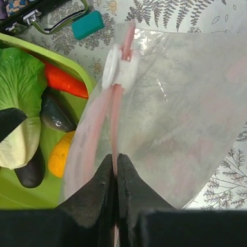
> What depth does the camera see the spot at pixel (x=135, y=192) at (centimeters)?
about 9.2 cm
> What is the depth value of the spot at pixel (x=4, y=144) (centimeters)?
about 39.2 cm
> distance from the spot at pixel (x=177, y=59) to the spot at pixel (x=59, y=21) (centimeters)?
about 28.9 cm
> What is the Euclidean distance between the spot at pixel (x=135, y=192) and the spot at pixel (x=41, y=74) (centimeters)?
about 36.5 cm
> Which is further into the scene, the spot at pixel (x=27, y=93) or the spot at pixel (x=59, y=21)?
the spot at pixel (x=59, y=21)
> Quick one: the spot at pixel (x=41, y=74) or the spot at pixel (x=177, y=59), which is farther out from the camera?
the spot at pixel (x=41, y=74)
